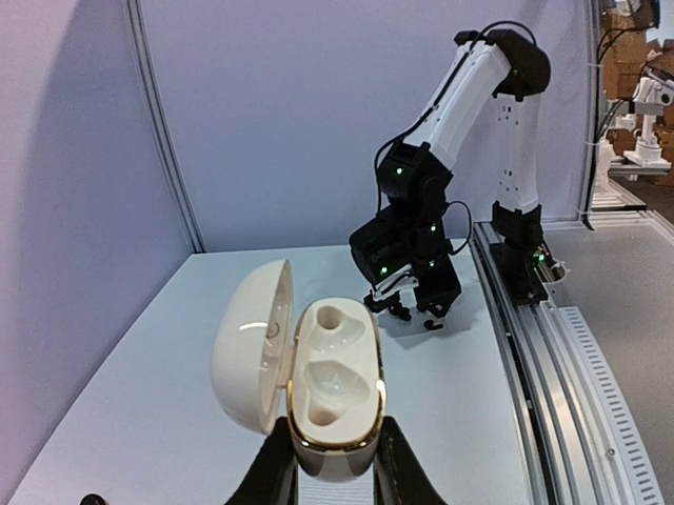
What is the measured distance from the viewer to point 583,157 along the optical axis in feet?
2.27

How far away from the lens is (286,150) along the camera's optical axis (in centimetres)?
80.1

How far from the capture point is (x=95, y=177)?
60.0cm

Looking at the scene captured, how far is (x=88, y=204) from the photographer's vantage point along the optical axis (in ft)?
1.91

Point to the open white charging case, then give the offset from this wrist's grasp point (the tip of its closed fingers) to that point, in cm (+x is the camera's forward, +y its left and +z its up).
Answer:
[335, 379], offset (-0.8, 0.0, 2.0)

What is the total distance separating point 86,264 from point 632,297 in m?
1.03

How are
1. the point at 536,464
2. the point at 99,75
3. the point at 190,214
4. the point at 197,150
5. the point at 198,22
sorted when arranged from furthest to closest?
the point at 190,214
the point at 197,150
the point at 198,22
the point at 99,75
the point at 536,464

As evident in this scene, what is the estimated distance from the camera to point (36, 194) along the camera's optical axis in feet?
1.49

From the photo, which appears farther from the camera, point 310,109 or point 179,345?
point 310,109

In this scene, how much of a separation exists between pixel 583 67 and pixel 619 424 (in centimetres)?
70.8

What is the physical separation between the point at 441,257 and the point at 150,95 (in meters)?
0.77

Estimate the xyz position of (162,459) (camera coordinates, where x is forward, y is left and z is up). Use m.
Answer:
(0.393, 0.234, -0.289)

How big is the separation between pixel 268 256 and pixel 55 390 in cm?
55.8

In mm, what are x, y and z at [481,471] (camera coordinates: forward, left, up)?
(330, -168, -255)

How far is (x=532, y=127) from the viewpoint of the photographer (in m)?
0.46

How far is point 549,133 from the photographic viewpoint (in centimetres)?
68.4

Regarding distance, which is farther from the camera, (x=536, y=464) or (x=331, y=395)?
(x=536, y=464)

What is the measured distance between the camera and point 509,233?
1.813 feet
